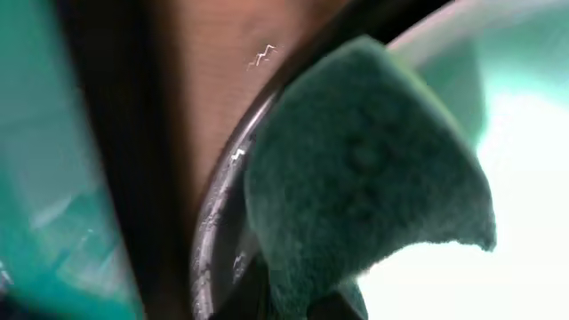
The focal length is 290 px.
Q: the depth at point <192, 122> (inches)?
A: 4.6
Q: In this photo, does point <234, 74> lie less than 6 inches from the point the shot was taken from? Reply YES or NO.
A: YES.
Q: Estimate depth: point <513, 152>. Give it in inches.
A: 3.4
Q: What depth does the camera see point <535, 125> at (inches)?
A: 3.2
